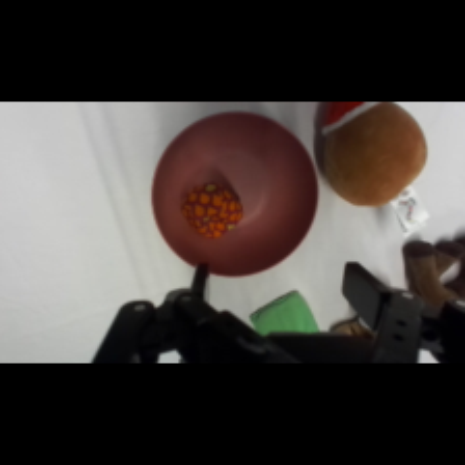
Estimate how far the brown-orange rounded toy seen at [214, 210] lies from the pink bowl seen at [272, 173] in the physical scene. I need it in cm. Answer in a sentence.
Between the pink bowl seen at [272, 173] and the brown-orange rounded toy seen at [214, 210], the distance is 8.5 cm.

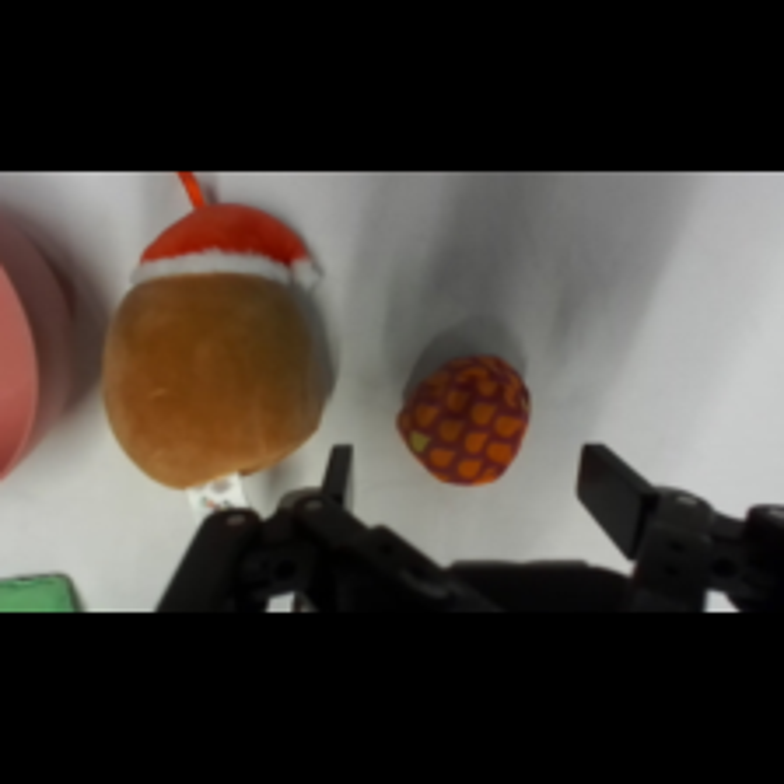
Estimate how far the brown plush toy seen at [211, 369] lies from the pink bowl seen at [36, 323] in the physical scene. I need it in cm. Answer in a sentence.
Between the pink bowl seen at [36, 323] and the brown plush toy seen at [211, 369], the distance is 8.4 cm.

